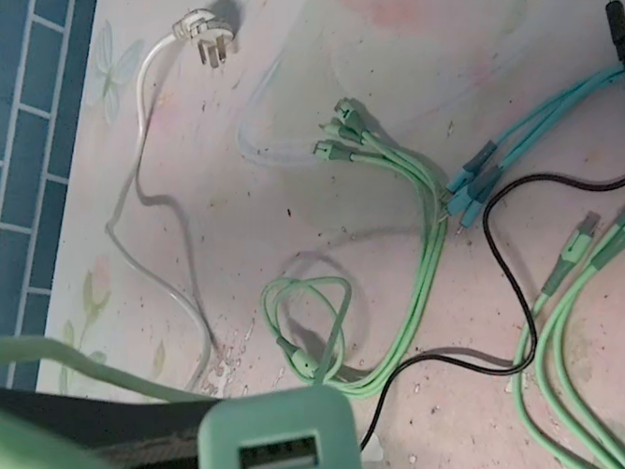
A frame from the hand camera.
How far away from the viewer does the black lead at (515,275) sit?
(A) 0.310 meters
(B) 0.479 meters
A
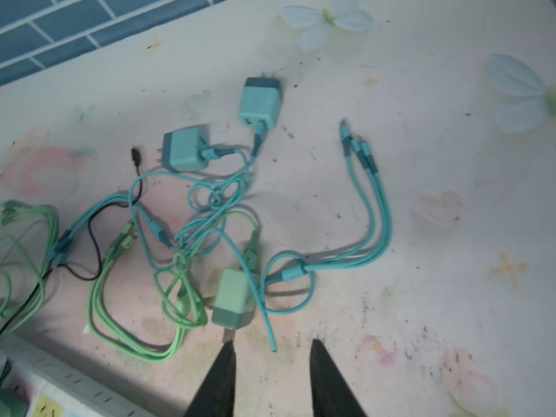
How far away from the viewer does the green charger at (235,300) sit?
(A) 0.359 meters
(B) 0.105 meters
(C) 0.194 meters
C
